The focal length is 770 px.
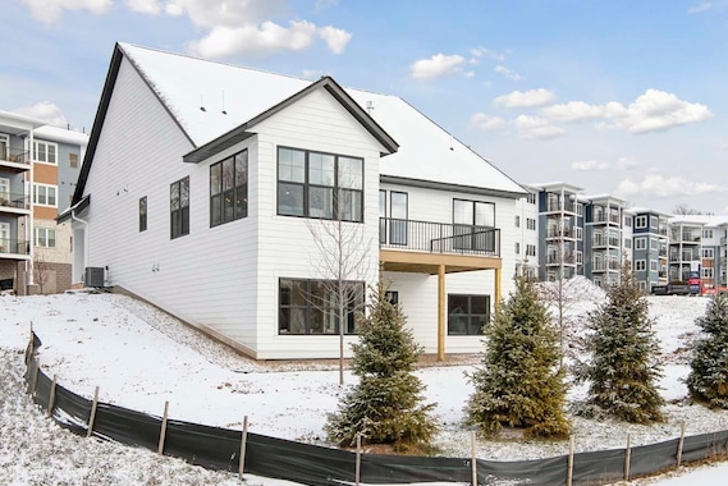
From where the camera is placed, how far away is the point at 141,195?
1090 inches

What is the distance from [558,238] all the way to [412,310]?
153 feet

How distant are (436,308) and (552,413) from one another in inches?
484

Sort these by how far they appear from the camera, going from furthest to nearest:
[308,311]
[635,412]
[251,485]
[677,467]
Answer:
1. [308,311]
2. [635,412]
3. [677,467]
4. [251,485]

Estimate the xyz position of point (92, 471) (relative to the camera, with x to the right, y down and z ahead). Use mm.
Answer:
(-4161, 3503, 11762)

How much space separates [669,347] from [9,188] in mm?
37939

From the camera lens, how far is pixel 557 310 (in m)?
39.9

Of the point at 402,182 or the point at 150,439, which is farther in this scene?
the point at 402,182

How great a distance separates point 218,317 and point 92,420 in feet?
28.6

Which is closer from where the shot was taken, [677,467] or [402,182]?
[677,467]

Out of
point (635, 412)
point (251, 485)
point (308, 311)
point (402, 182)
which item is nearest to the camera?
point (251, 485)

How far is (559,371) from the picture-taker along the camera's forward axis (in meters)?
14.4

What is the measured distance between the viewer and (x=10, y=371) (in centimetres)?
1842

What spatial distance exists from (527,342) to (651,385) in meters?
3.81

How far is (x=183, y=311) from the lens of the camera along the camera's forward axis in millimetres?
24304

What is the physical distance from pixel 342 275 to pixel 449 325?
24.7 feet

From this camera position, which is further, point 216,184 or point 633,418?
point 216,184

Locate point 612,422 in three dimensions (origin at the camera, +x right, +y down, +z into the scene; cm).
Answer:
(516, 374, 1597)

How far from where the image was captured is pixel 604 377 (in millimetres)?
16385

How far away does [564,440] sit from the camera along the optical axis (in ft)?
46.7

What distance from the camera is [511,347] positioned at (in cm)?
1444

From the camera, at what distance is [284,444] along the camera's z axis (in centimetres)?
1143

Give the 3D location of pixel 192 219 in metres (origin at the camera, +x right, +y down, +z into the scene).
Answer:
(-5.34, -0.74, 23.96)
